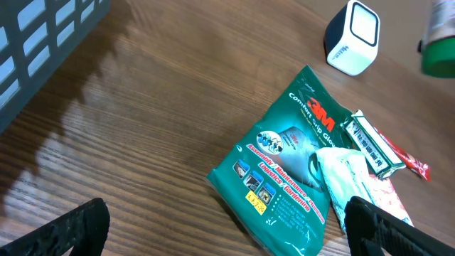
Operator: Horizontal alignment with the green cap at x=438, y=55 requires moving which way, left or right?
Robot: For the green cap at x=438, y=55, it's right.
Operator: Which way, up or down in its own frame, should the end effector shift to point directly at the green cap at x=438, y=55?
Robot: Move the gripper up.
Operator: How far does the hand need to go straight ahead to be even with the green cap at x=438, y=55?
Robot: Close to 20.2 cm.
